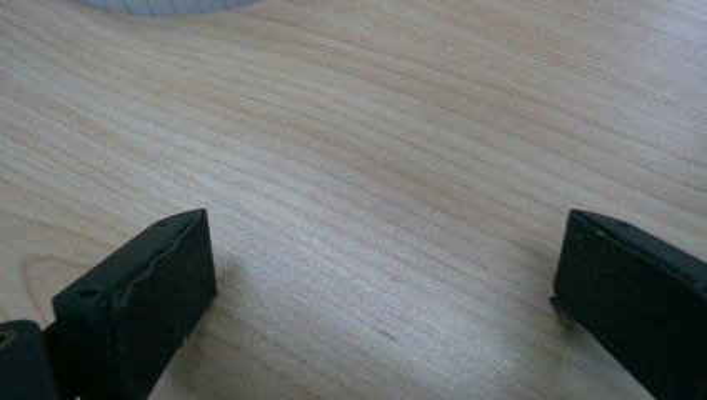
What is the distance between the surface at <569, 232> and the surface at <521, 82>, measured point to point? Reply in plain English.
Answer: From the surface at <569, 232> to the surface at <521, 82> it is 0.072 m.
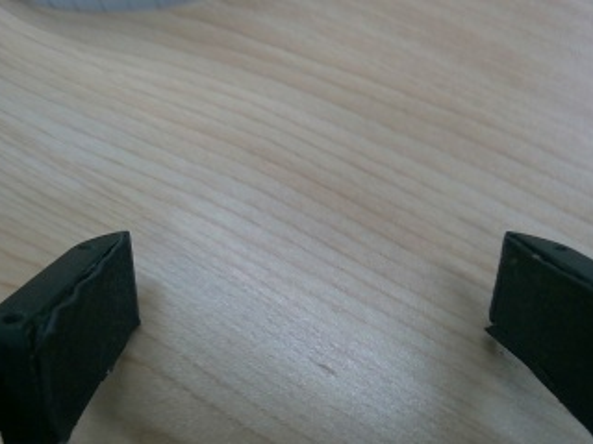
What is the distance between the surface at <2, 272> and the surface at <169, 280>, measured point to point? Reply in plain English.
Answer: From the surface at <2, 272> to the surface at <169, 280> it is 0.043 m.
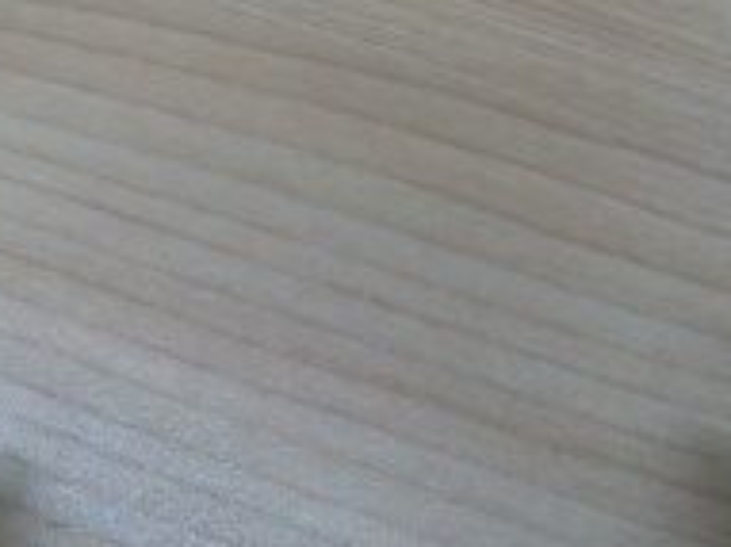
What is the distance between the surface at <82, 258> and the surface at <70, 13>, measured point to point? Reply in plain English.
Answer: From the surface at <82, 258> to the surface at <70, 13> it is 0.046 m.
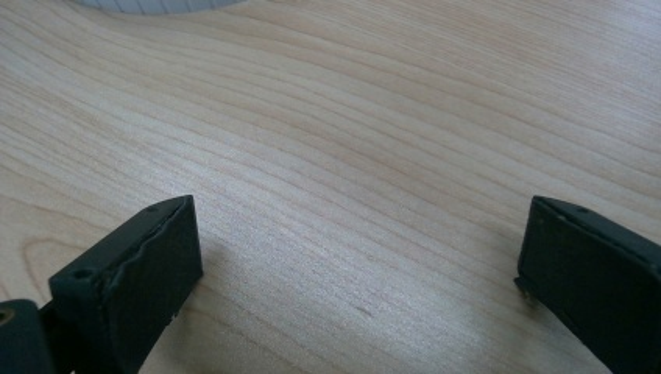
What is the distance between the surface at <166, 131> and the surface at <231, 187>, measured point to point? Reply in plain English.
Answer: From the surface at <166, 131> to the surface at <231, 187> it is 0.034 m.
